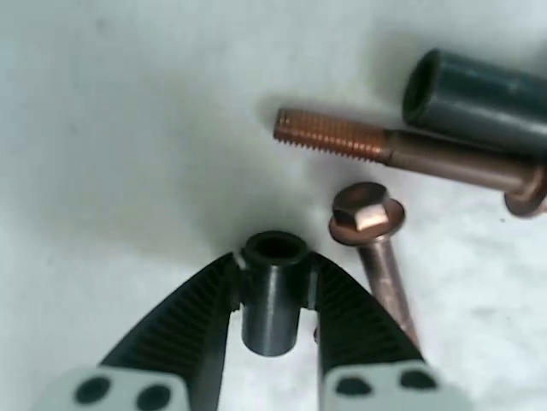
camera distance: the spot at 273,299 less than the spare sleeve at 479,99?
No.
If I'm looking through this camera, how far away is the bolt at 380,257 in meters? No need to be exact. Tell me briefly.
About 0.11 m from the camera.
Is the spot at 120,361 more than 0.2 m from where the picture was taken?
No.
Which has the larger distance to the camera, the spot at 149,68 or the spot at 141,389? Answer in a sentence.
The spot at 149,68, it's more distant.
